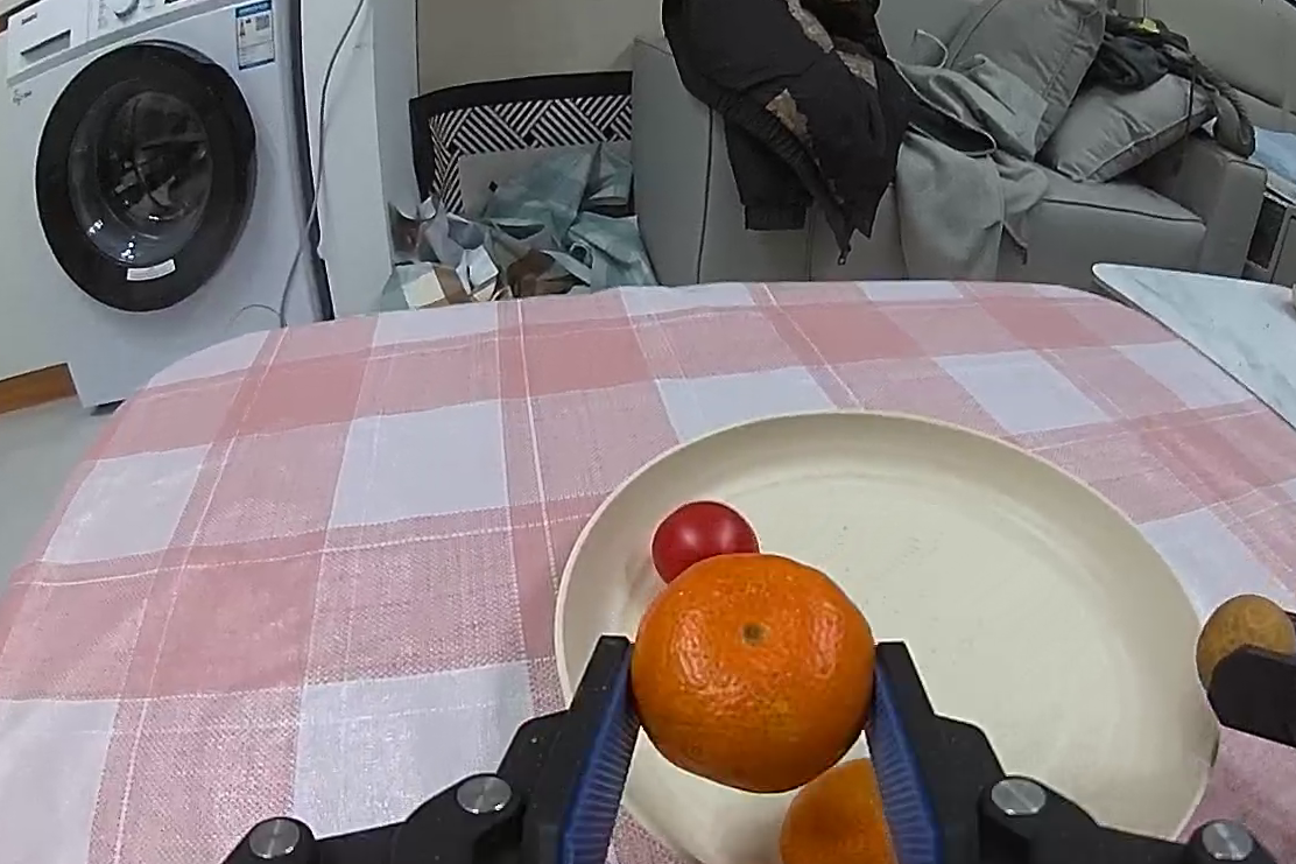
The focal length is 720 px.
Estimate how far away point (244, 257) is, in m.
0.956
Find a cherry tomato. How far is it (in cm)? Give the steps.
Pixel: (702, 527)
Opposite edges: (651, 551), (744, 520)
Apparent size = sqrt((744 - 651)**2 + (551 - 520)**2) = 98 px
Physical size ~ 2.9 cm
Depth = focal length * physical size / apparent size = 720 * 2.9 / 98 = 21.3 cm
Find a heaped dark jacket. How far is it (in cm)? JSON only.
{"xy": [767, 16], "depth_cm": 86.2}
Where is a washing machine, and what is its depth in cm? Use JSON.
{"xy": [217, 223], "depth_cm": 87.4}
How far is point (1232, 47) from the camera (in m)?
1.662
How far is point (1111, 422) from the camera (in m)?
0.343
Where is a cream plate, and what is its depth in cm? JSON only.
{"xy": [1046, 627], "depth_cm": 22.2}
